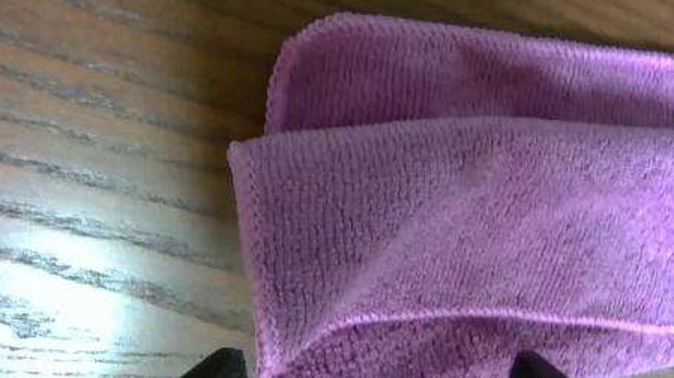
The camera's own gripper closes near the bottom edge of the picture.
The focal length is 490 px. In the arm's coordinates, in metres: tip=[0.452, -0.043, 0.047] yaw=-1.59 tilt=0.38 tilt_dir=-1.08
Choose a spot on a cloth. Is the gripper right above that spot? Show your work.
Cloth: at (554, 198)
Where the gripper would land: (332, 308)
Error right in the image ~ 0.072 m
Error up in the image ~ 0.020 m
Image right, in the arm's axes = (cos(yaw), sin(yaw)) = (cos(-1.59), sin(-1.59)) = (-0.019, -1.000)
Image up, in the arm's axes = (-sin(yaw), cos(yaw)) = (1.000, -0.019)
Move = error right * image right + error up * image up = 0.072 * (-0.019, -1.000) + 0.020 * (1.000, -0.019) = (0.019, -0.072) m
Goal = tip + move = (0.452, -0.043) + (0.019, -0.072) = (0.471, -0.115) m
Length of the move = sqrt(0.019**2 + (-0.072)**2) = 0.074 m
Lined up (within 0.02 m)? 0.074 >= 0.02, so no
